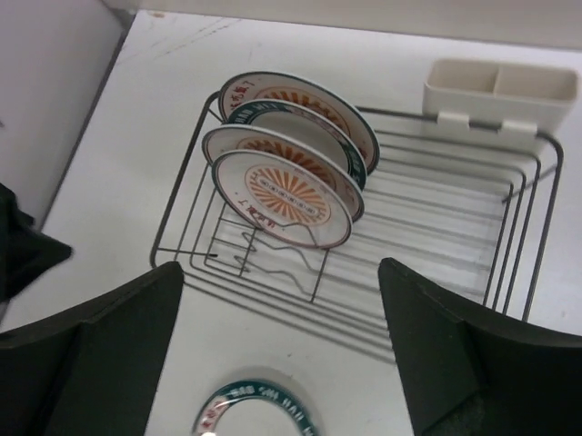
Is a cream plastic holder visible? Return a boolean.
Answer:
True
